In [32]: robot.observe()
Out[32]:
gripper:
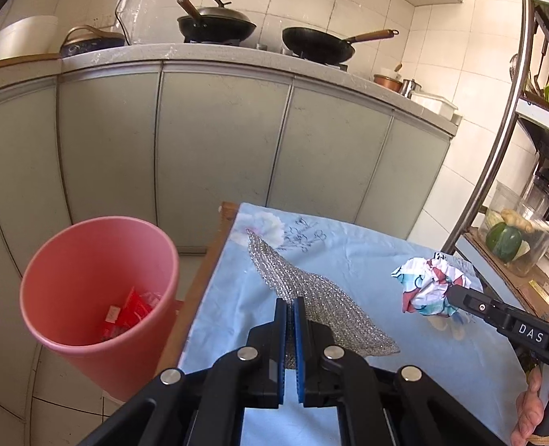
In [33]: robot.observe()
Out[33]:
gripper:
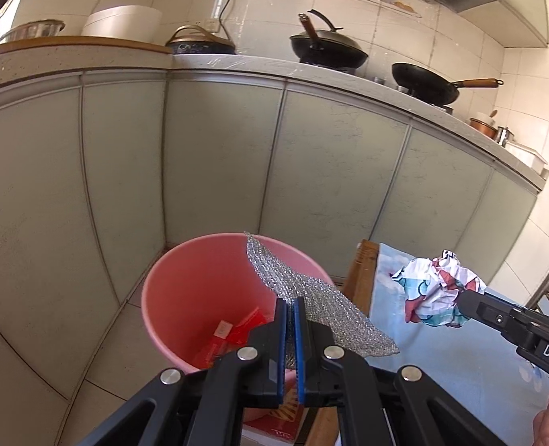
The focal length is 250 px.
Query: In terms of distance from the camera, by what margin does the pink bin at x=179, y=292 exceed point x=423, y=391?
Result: 25.1 cm
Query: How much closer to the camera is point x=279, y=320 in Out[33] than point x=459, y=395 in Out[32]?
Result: 7.3 cm
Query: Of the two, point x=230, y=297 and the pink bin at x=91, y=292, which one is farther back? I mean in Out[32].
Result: the pink bin at x=91, y=292
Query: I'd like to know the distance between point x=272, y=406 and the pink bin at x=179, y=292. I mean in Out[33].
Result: 27.2 cm
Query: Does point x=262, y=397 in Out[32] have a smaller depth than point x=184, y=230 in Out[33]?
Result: yep
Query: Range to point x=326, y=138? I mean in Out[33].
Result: 70.3 cm
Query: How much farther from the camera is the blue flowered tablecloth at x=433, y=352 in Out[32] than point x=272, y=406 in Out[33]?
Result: 16.6 cm
